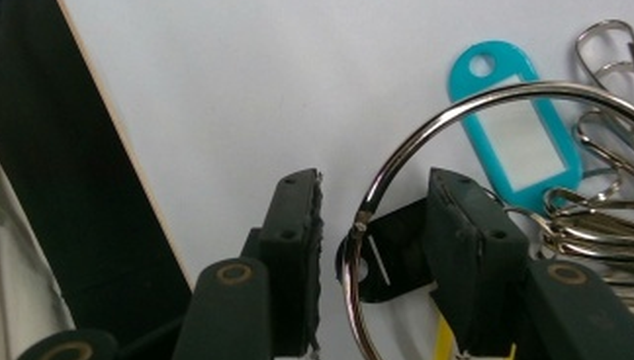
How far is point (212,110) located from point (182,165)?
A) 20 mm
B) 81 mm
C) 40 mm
A) 20 mm
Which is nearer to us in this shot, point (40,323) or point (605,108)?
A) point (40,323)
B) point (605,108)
B) point (605,108)
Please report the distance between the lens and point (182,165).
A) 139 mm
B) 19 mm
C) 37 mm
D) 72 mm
A) 139 mm
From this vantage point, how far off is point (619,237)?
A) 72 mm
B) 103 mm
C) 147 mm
B) 103 mm
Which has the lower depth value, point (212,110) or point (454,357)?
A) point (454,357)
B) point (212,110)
A) point (454,357)
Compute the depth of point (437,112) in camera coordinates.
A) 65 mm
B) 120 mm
B) 120 mm
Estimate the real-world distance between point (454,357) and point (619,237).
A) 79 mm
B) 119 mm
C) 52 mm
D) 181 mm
C) 52 mm
